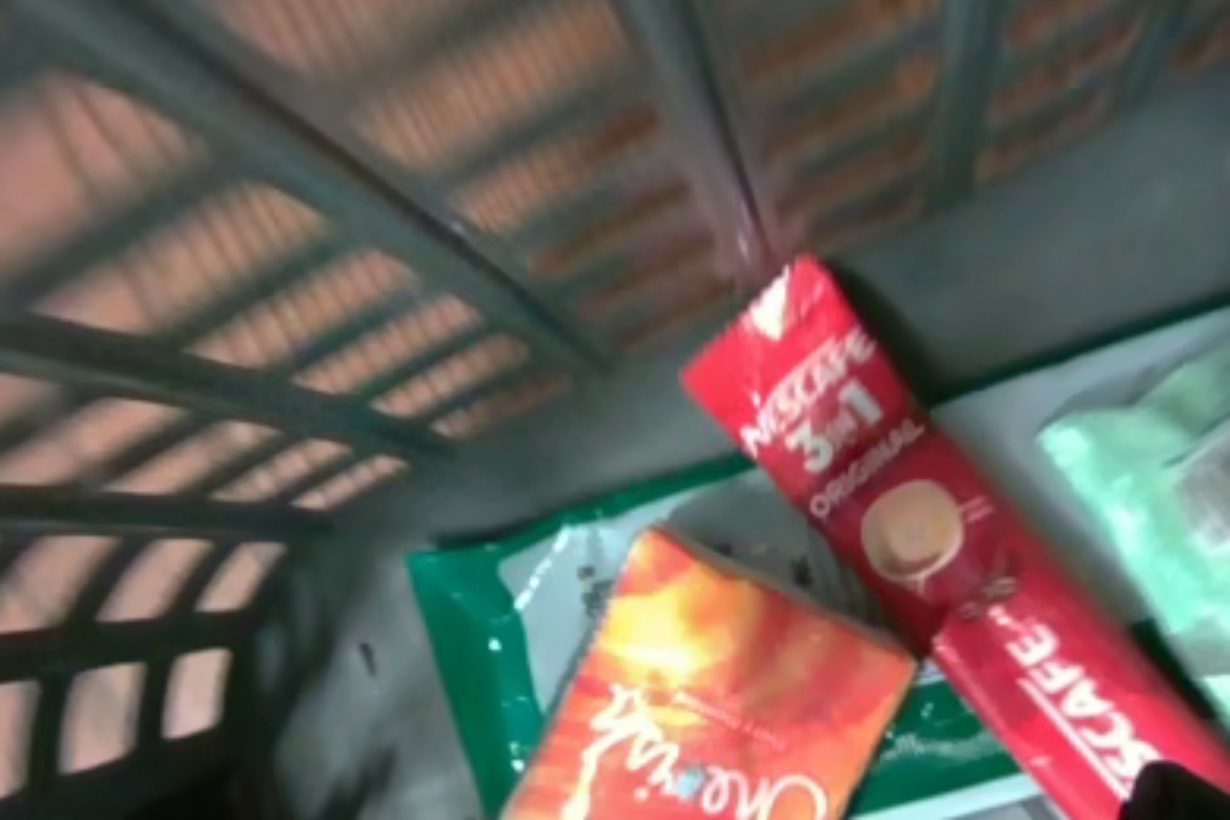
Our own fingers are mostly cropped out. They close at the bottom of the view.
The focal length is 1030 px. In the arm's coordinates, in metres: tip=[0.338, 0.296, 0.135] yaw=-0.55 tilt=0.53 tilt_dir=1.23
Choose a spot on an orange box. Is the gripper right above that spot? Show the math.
Orange box: at (730, 701)
Going straight down, the gripper lands at: (731, 691)
Gap right in the image ≈ 0.000 m
Gap up in the image ≈ -0.001 m
Image right, in the arm's axes = (cos(yaw), sin(yaw)) = (cos(-0.55), sin(-0.55)) = (0.853, -0.523)
Image up, in the arm's axes = (-sin(yaw), cos(yaw)) = (0.523, 0.853)
Move = gap right × image right + gap up × image up = 0.000 × (0.853, -0.523) + (-0.001) × (0.523, 0.853) = (-0.001, -0.001) m
Goal = tip + move = (0.338, 0.296) + (-0.001, -0.001) = (0.337, 0.295) m
Distance to move = √((-0.001)² + (-0.001)²) = 0.001 m
Lined up (within 0.02 m)? 0.001 < 0.02, so yes
